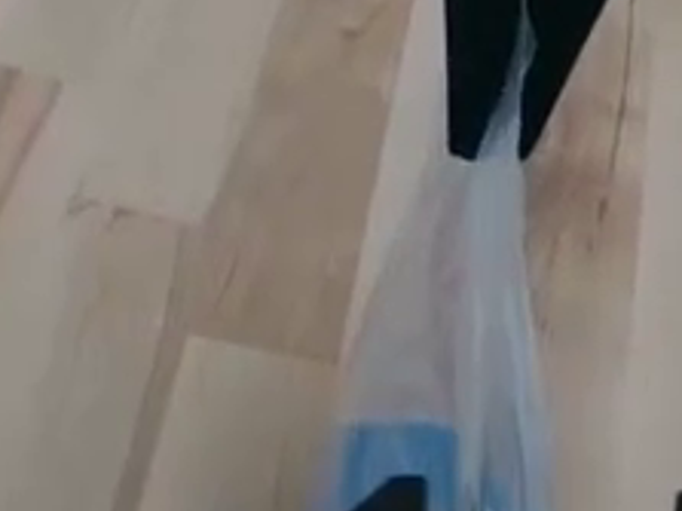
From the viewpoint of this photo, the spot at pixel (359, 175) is 0.321 metres away.
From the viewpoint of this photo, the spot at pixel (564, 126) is 0.336 metres away.
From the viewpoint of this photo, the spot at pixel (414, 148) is 0.327 metres away.
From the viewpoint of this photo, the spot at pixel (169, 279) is 0.300 metres away.
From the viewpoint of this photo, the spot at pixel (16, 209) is 0.307 metres away.
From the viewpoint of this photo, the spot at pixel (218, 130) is 0.324 metres away.
